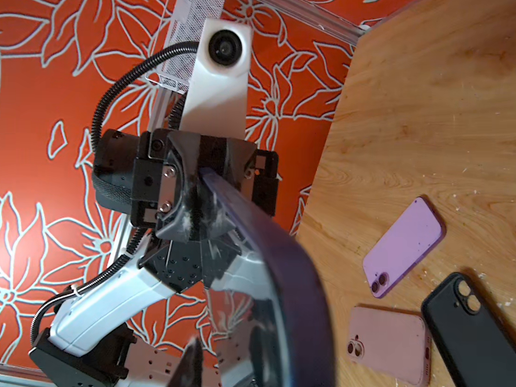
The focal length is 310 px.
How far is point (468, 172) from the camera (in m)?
0.387
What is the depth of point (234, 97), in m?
0.214
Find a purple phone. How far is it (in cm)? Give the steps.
Location: (413, 236)
Endpoints: (367, 283), (433, 213)
Size in pixels = √((433 - 367)² + (283 - 213)²) = 96 px
Physical size ≈ 14.3 cm
Depth = focal length · physical size / size in pixels = 310 · 14.3 / 96 = 46.2 cm
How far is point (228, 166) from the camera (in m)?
0.190
